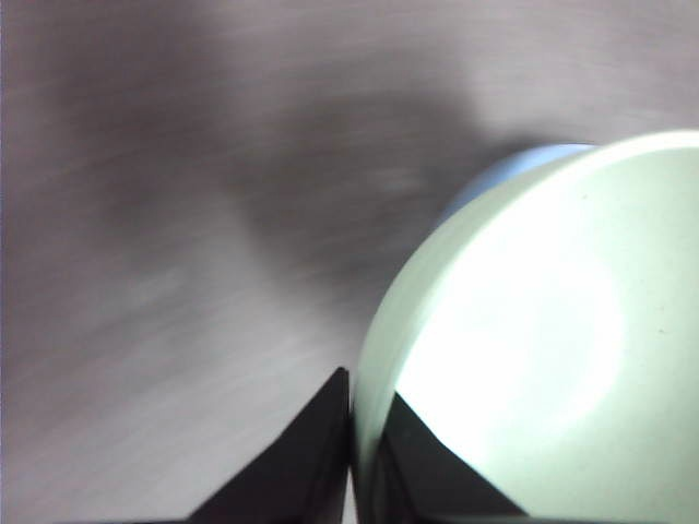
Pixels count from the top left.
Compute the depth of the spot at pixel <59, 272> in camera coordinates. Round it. Depth: 0.20 m.
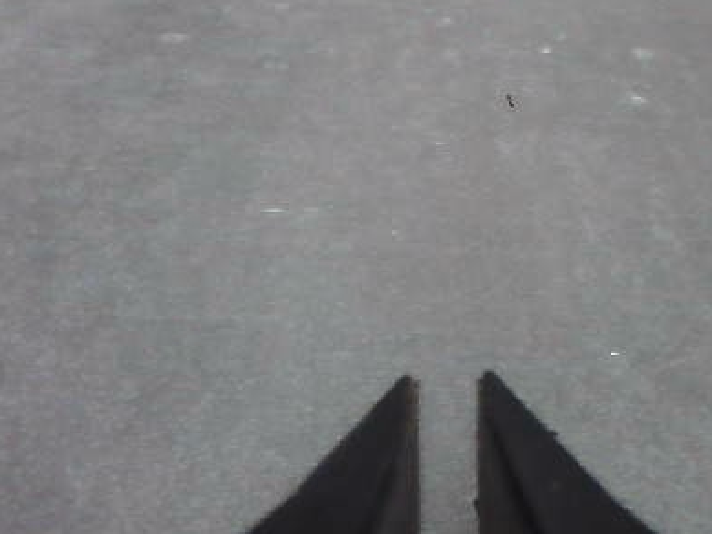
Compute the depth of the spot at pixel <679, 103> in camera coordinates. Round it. Depth: 0.47 m.
